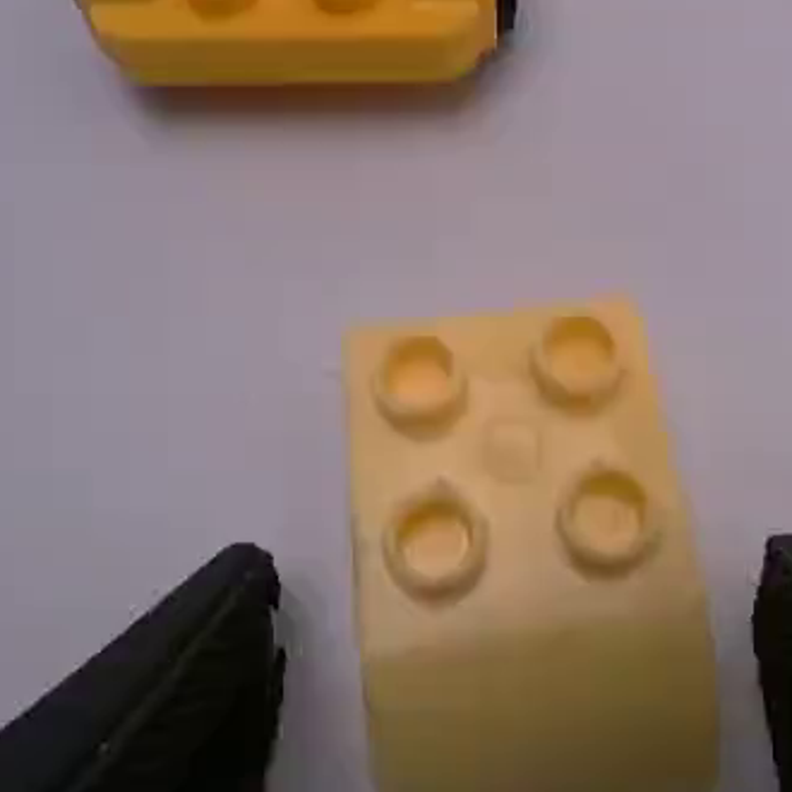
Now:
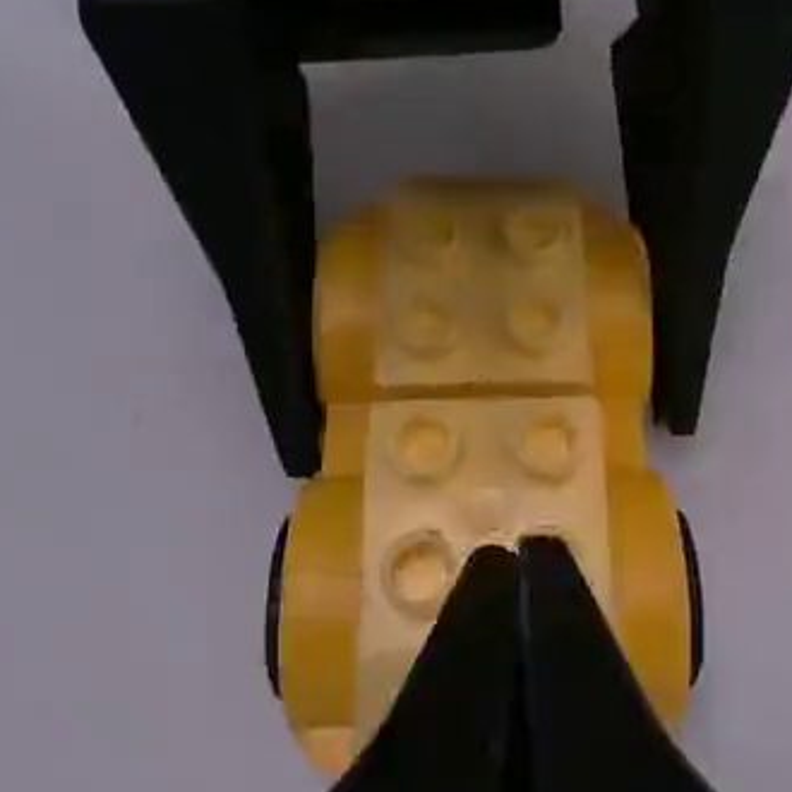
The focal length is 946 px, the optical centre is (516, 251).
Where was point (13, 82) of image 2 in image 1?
out of view
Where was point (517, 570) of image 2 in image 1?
on the gripper
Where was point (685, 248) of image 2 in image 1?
moved
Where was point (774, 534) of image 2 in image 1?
out of view
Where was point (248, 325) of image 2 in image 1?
moved
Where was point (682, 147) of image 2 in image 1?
out of view
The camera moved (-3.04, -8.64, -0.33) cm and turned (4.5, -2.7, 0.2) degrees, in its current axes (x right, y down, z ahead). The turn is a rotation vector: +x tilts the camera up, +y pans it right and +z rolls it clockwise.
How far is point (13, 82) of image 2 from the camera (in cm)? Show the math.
Match in image 1: out of view, so can't triangulate
Estimated depth ≈ 23.0 cm
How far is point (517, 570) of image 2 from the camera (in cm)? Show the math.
Match in image 1: it moves with the camera, so can't triangulate
Estimated depth ≈ 8.4 cm
